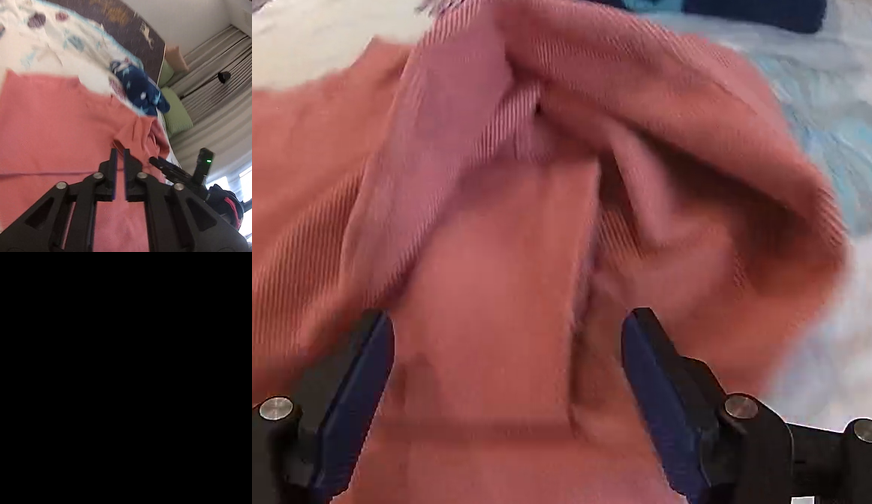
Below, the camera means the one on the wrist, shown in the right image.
[request] I want to know how far point [561, 326] is from the camera.
[reply] about 120 mm
[request] Camera-to-point [260, 234] range?
[reply] about 164 mm
[request] What's the camera-distance offset of point [540, 102] beyond point [743, 380]?
[reply] about 39 mm
[request] Give me the range from the camera to point [751, 18].
[reply] about 215 mm
[request] ok so point [353, 348] and point [318, 122], which one is further away from the camera in this shot
[reply] point [318, 122]
[request] how far between point [540, 102] and point [260, 234]
[reply] about 127 mm
